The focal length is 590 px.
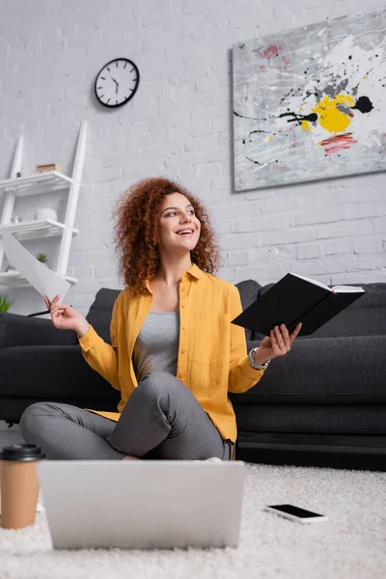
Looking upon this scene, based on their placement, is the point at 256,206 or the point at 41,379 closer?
the point at 41,379

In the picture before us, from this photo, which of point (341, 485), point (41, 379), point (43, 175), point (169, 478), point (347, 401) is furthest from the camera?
point (43, 175)

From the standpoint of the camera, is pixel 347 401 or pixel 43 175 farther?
pixel 43 175

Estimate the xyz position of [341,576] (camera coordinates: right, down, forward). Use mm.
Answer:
(203, 394, 812)

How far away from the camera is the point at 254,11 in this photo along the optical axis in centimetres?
340

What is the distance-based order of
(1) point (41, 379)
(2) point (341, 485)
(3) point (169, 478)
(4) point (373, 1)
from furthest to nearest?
(4) point (373, 1), (1) point (41, 379), (2) point (341, 485), (3) point (169, 478)

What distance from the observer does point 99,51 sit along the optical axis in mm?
3852

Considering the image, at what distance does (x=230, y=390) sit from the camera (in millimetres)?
1802

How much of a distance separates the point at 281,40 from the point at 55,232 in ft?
5.77

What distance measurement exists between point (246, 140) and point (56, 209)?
1.34 meters

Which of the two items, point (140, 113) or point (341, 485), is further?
point (140, 113)

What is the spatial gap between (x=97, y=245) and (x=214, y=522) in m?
2.95

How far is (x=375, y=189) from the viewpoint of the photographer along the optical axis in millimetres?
3006

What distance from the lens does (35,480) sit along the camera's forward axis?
101 centimetres

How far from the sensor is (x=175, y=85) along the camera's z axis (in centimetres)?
360

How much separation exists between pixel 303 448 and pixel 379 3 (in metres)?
2.32

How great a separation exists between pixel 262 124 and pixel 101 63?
126 cm

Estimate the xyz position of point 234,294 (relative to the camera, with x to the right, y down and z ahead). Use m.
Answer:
(0.13, 0.02, 1.83)

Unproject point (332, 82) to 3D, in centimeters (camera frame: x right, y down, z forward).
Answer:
(73, -109, 311)

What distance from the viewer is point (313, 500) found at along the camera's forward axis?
1.42m

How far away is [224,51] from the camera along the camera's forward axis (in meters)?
3.47

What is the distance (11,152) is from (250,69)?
1.74m

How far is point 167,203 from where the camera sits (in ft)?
6.33
